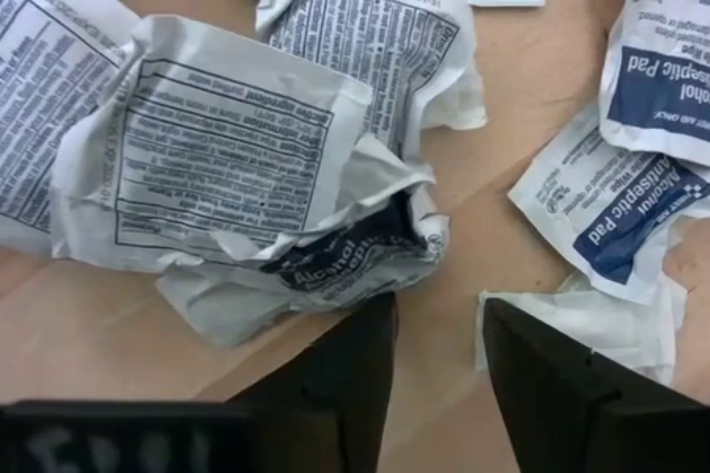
Panning which way, left or right, would be a mistake if you want the white sachet at (588, 322) centred in the shot?
Left

For someone standing across from the camera and looking straight back at it, is the white sachet at (588, 322) to the left or right of the crumpled sachet at (339, 256)?
Left

